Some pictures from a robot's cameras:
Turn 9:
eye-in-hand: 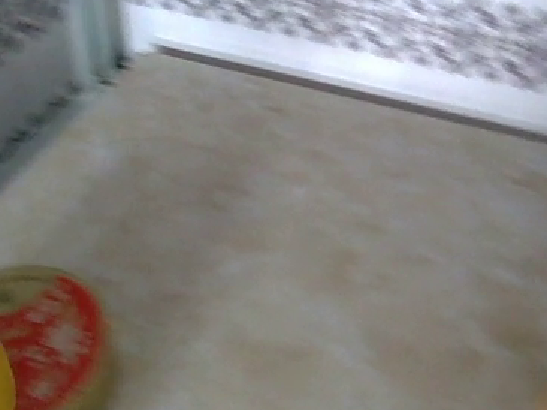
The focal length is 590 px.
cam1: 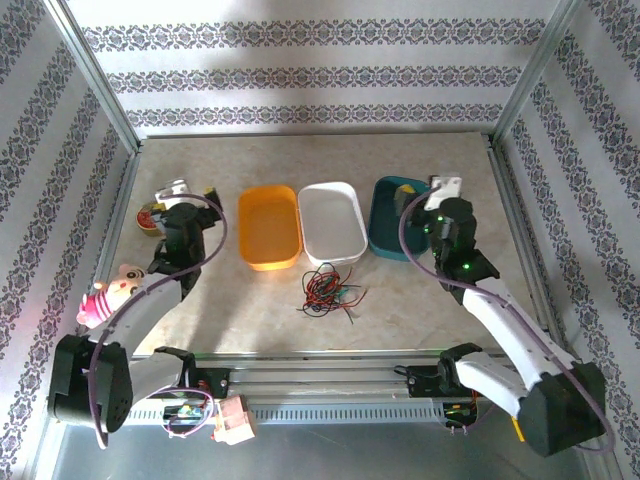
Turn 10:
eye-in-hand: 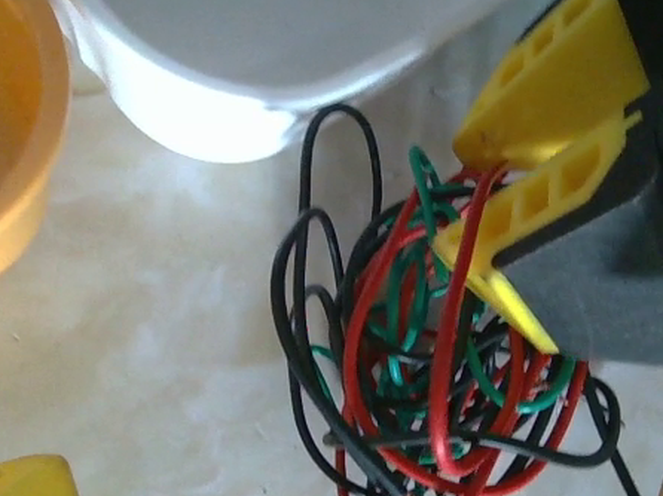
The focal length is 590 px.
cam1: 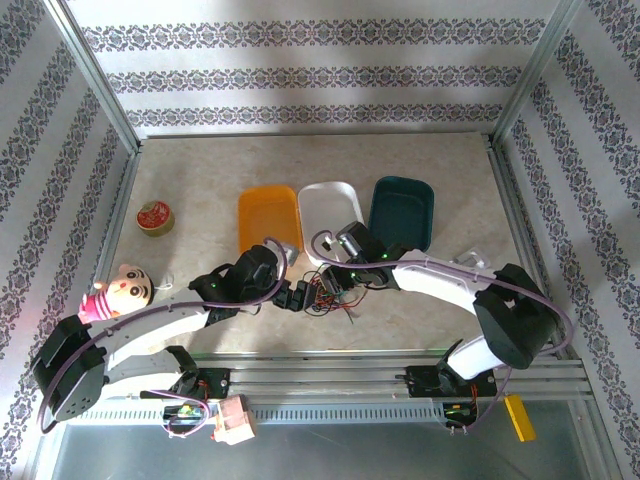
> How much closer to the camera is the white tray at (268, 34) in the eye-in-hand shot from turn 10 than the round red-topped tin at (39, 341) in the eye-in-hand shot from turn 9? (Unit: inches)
2 inches
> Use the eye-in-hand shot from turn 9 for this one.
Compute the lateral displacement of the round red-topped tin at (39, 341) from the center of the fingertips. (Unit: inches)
5 inches to the left
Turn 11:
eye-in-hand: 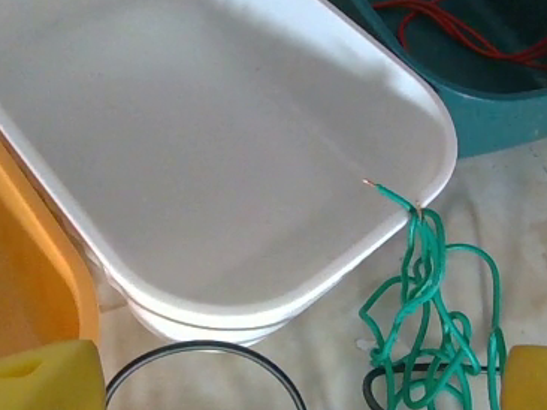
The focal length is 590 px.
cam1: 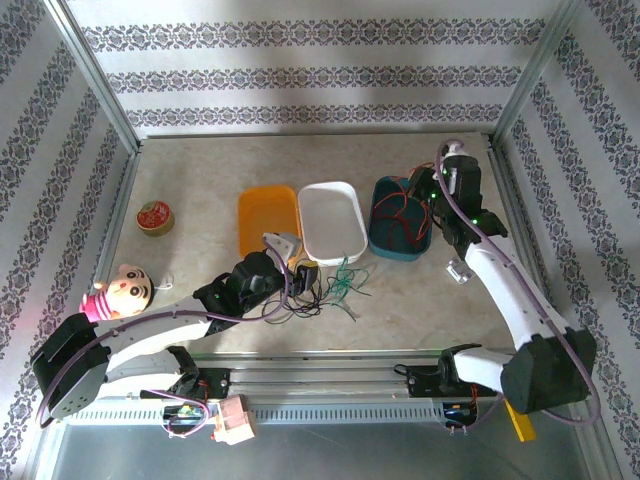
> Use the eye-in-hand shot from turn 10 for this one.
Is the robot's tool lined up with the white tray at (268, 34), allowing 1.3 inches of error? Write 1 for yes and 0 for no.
0
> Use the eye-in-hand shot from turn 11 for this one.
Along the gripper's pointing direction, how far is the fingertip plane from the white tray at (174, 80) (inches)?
10 inches
